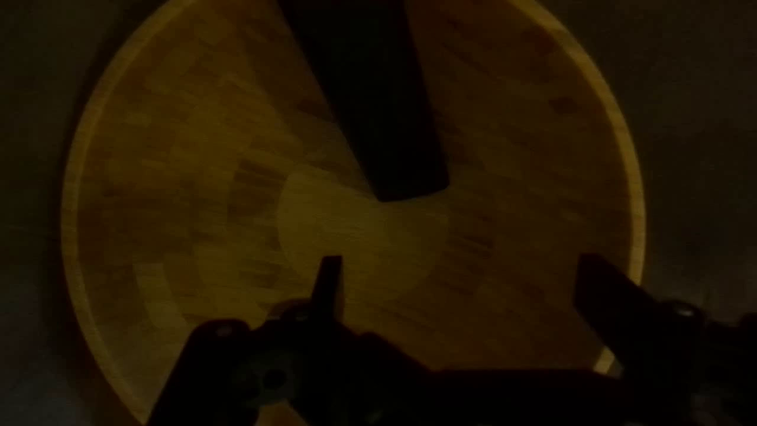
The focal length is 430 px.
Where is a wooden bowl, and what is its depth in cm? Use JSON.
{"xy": [349, 237], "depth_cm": 33.3}
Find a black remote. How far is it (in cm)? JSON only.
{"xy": [378, 106], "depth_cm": 25.5}
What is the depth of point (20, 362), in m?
0.202
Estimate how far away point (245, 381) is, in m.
0.109
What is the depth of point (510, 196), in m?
0.298
